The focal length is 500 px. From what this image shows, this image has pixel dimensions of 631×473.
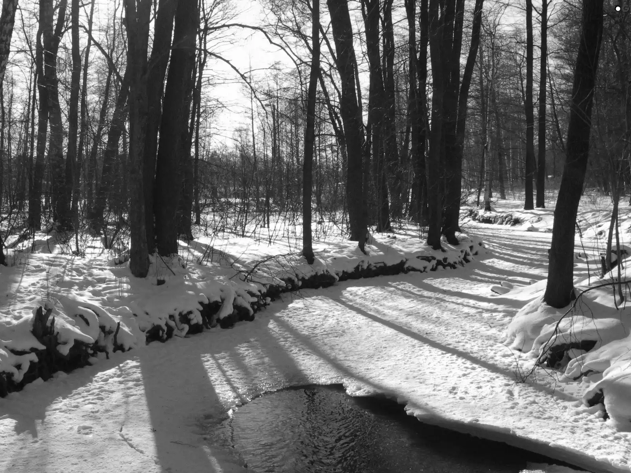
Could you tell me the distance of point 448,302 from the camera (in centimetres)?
930

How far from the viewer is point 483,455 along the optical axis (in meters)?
4.28

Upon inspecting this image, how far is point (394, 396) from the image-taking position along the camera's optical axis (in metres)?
5.35

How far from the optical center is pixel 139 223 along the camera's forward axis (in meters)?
7.45

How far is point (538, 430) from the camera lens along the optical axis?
4472 millimetres

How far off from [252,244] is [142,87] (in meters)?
4.55

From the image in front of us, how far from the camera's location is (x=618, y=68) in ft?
21.9

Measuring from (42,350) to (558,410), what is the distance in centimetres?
526

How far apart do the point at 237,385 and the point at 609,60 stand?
8.42 metres

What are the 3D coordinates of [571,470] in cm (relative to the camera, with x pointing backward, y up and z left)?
(-401, -187, -204)

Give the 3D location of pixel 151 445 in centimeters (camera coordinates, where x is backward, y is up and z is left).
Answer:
(-411, -173, 136)

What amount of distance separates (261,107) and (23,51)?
719cm

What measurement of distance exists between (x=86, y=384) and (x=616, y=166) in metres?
7.65

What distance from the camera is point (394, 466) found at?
4.08 m

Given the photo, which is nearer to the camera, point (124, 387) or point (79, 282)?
point (124, 387)

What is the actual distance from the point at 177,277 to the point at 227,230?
7.57m

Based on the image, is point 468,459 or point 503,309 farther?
point 503,309

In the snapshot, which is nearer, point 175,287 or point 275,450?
point 275,450

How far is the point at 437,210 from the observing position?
512 inches

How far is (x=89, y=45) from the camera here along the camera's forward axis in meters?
14.6

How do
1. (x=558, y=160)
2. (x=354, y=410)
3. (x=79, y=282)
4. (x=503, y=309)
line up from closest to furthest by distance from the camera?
(x=354, y=410)
(x=79, y=282)
(x=503, y=309)
(x=558, y=160)

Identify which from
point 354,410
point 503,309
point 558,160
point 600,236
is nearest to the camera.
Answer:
point 354,410

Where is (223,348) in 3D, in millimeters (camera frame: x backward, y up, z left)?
(-6693, -1514, 1243)
